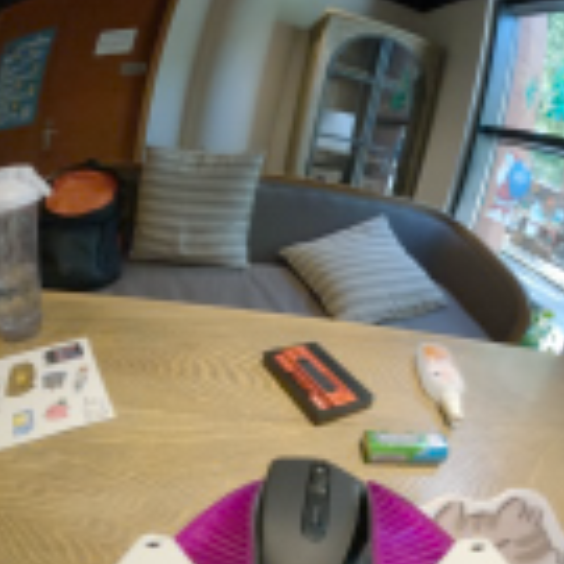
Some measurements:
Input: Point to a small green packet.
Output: (407, 440)
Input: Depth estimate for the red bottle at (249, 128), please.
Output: not in this picture
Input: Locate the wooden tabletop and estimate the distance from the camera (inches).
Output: (139, 474), 10.2 inches
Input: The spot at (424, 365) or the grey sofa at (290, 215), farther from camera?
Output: the grey sofa at (290, 215)
